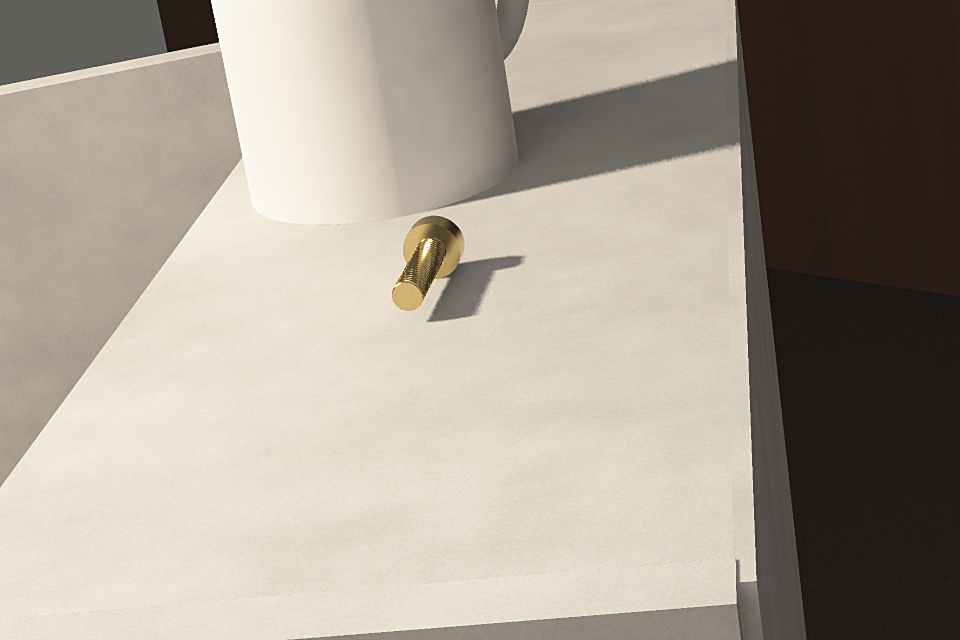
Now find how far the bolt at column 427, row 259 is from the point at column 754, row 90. 413 centimeters
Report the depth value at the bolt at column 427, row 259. 51 centimeters
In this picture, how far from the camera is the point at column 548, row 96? 68 centimeters
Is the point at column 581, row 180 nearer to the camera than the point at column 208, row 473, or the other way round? the point at column 208, row 473
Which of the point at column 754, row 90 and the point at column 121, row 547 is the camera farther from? the point at column 754, row 90
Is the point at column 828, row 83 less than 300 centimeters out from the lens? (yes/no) no
